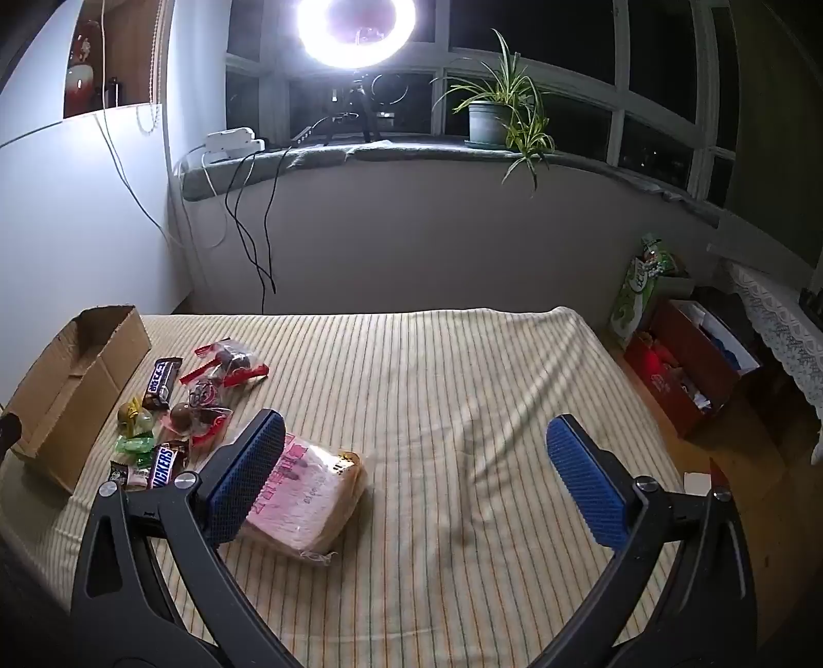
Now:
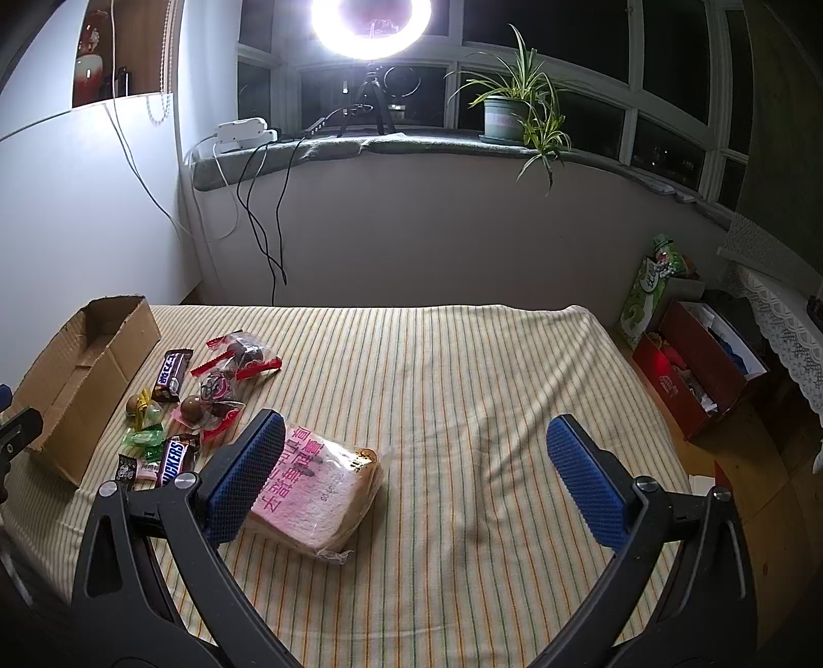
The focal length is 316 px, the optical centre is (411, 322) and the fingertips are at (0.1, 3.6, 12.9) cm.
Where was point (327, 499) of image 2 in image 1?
[310, 501]
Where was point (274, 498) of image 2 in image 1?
[259, 501]
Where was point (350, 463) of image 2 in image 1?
[333, 466]
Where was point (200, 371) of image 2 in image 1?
[189, 379]
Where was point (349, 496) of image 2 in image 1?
[332, 498]
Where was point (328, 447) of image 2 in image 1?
[312, 451]
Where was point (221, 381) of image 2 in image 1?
[209, 388]
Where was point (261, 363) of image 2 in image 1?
[248, 370]
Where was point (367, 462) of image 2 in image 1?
[350, 465]
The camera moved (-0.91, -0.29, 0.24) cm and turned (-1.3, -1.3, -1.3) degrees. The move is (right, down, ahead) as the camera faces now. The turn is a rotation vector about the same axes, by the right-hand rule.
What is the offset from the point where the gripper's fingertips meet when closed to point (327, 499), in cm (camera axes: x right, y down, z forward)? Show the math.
In image 1: (310, 501)
Lens distortion: too large to triangulate
Depth: about 17.1 cm
Right of the camera: about -5.3 cm
Down from the camera: about 11.1 cm
Offset = (right, down, depth) - fingertips = (-5.3, 11.1, 17.1) - (0.1, 3.6, 12.9) = (-5.4, 7.5, 4.2) cm
Between the fingers? no
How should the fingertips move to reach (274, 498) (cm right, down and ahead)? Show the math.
In image 1: (259, 501)
Lens distortion: too large to triangulate
Depth: about 16.6 cm
Right of the camera: about -8.8 cm
Down from the camera: about 11.4 cm
Offset = (right, down, depth) - fingertips = (-8.8, 11.4, 16.6) - (0.1, 3.6, 12.9) = (-8.9, 7.8, 3.7) cm
Between the fingers? no
